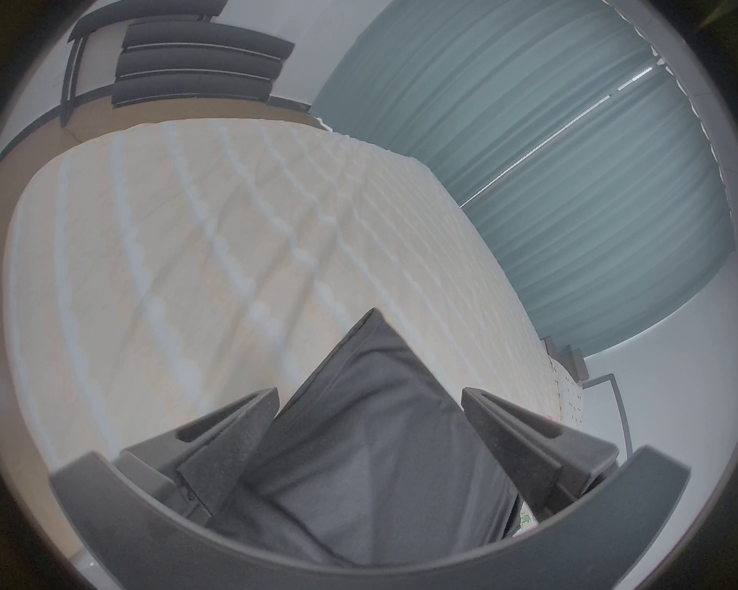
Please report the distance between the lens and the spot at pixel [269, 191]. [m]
approx. 0.231 metres
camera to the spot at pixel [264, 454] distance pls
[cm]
approx. 10.9 centimetres
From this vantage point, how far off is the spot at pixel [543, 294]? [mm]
approx. 1209 millimetres
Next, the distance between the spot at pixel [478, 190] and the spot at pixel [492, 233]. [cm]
approx. 31.6 centimetres
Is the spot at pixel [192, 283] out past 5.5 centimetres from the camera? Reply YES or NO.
YES
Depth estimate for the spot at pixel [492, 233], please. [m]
approx. 1.234 metres
